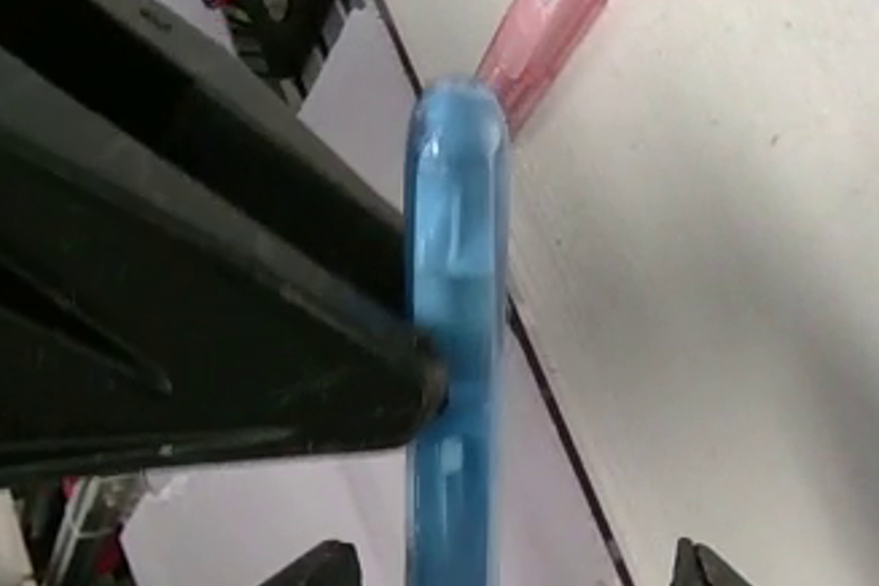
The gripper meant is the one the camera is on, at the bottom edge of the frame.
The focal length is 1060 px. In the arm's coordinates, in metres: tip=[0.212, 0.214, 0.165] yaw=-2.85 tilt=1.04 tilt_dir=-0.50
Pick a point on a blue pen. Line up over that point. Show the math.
Blue pen: pixel (455, 165)
Spot straight below the gripper: (515, 565)
Gap right in the image ~ 0.007 m (measured parallel to the ground, though from here the point appears left of the landing spot)
Gap up in the image ~ 0.054 m
Image right, in the arm's axes = (cos(yaw), sin(yaw)) = (cos(-2.85), sin(-2.85)) = (-0.958, -0.287)
Image up, in the arm's axes = (-sin(yaw), cos(yaw)) = (0.287, -0.958)
Move = gap right * image right + gap up * image up = 0.007 * (-0.958, -0.287) + 0.054 * (0.287, -0.958) = (0.009, -0.054) m
Goal = tip + move = (0.212, 0.214) + (0.009, -0.054) = (0.221, 0.160) m
Distance to move = sqrt(0.009**2 + (-0.054)**2) = 0.055 m
Lined up to begin with (within 0.02 m)? 0.055 >= 0.02, so no
